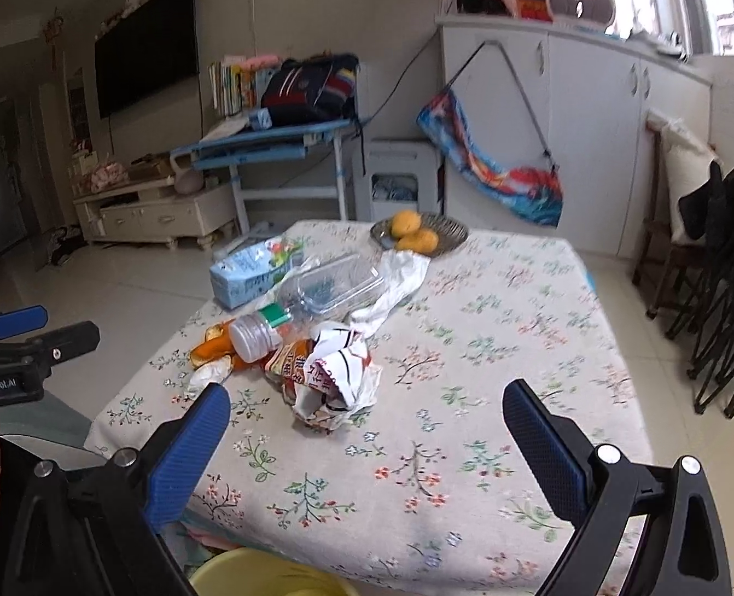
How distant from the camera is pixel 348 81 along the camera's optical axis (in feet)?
3.455

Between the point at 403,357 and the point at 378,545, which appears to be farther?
the point at 403,357

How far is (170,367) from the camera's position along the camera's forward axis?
0.262 m

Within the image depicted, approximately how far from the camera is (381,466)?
0.184 meters

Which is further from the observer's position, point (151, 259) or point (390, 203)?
point (151, 259)

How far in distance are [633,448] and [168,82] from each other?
238.0 cm

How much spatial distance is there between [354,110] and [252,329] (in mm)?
1150

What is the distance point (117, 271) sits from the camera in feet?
5.071

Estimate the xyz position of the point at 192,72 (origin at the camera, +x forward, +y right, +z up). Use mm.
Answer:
(1409, -995, 1283)

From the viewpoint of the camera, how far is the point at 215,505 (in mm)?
169

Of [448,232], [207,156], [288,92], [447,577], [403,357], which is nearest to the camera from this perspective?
[447,577]

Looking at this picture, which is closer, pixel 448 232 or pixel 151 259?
pixel 448 232

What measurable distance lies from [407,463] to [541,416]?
125mm

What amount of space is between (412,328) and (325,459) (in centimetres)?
15.2

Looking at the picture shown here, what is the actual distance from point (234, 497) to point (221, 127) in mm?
1449

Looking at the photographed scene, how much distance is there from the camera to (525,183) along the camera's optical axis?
108.4cm

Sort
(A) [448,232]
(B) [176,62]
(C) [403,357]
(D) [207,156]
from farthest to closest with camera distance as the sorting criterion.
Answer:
(B) [176,62] > (D) [207,156] > (A) [448,232] > (C) [403,357]

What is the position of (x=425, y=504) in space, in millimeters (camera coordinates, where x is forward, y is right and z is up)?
(159, 32, -114)

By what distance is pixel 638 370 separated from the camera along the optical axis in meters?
0.746

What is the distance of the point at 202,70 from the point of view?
1.435 metres

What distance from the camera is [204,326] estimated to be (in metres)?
0.317

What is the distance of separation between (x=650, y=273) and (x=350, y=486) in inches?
58.61

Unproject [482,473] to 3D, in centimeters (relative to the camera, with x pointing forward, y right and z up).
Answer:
(17.1, 6.8, -10.4)
